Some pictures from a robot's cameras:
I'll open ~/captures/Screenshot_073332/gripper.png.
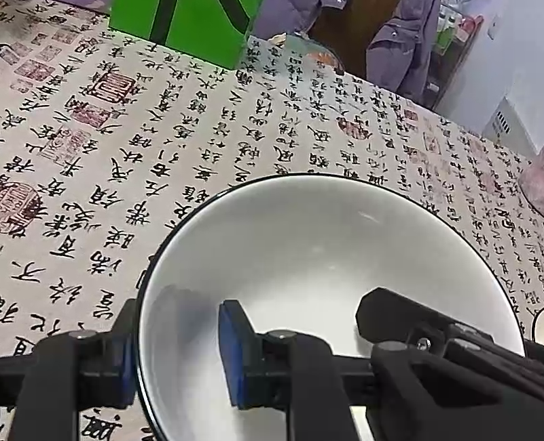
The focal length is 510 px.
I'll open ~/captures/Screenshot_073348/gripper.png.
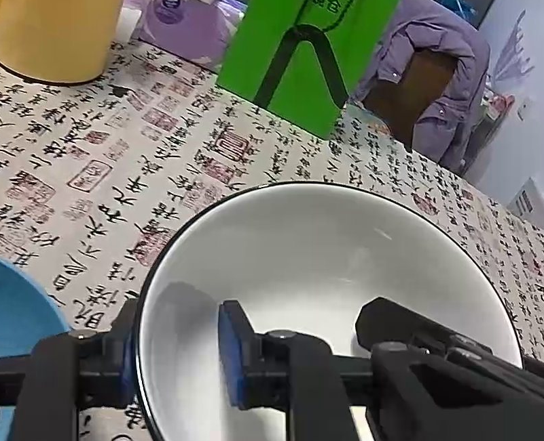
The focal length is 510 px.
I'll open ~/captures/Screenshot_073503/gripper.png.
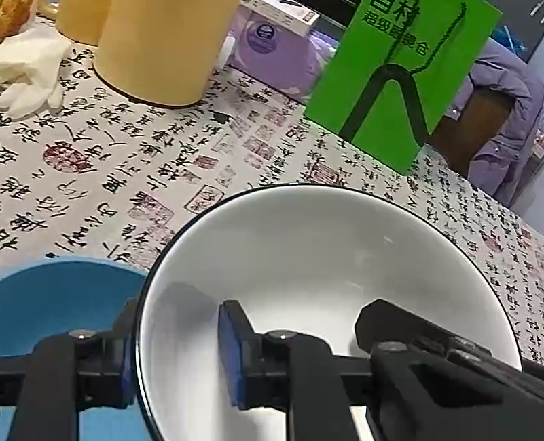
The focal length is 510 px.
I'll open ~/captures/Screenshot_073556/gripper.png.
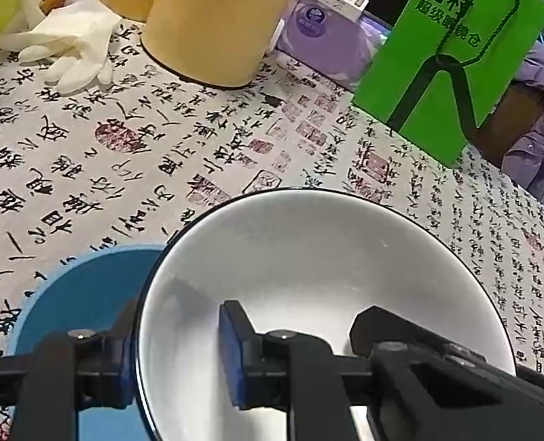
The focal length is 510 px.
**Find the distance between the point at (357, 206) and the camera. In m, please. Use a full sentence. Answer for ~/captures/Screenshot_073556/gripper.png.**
Relative to the camera, the point at (357, 206) sits at a depth of 0.167 m.

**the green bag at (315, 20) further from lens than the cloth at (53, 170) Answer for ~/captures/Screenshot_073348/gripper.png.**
Yes

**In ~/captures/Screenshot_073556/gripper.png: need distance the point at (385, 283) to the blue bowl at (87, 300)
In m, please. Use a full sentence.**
In the real scene, the point at (385, 283) and the blue bowl at (87, 300) are separated by 0.141 m, point to point.

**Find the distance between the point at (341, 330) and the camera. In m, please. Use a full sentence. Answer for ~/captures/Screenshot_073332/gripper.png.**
From where the picture was taken, the point at (341, 330) is about 0.175 m away.

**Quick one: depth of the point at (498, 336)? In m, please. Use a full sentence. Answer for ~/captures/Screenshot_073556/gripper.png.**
From where the picture was taken, the point at (498, 336) is about 0.149 m away.

